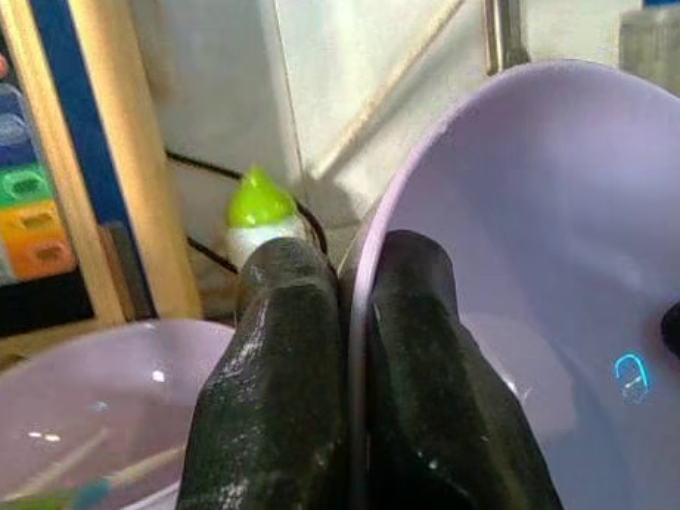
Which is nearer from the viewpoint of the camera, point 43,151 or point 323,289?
point 323,289

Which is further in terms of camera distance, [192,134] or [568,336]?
[192,134]

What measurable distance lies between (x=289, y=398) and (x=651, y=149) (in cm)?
13.8

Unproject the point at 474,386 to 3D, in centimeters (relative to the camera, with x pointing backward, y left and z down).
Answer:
(-6.3, -1.4, 1.4)

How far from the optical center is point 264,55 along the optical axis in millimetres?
449

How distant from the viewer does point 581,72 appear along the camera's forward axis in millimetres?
142

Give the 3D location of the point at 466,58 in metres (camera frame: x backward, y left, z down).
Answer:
(-0.477, -0.100, -0.157)

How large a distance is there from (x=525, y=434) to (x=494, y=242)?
0.341 feet

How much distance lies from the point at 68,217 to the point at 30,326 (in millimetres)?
66

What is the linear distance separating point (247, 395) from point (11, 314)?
297 millimetres

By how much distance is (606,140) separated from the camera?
0.158 m

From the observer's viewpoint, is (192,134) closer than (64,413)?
No

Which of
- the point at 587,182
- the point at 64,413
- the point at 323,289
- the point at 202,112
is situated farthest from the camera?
the point at 202,112

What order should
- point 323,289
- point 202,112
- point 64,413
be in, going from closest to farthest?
point 323,289
point 64,413
point 202,112

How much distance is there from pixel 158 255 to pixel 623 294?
0.764 feet

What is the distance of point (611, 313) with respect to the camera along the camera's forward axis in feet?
0.572

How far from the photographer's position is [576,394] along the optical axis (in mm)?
170

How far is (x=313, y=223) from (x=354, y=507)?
411 millimetres

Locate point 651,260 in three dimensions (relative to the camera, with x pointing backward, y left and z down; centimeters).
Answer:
(-17.2, -8.6, 0.1)

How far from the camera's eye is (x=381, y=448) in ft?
0.202

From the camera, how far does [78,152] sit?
0.289m

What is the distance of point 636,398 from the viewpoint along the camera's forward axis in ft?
0.564

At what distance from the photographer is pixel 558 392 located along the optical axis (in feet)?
0.551
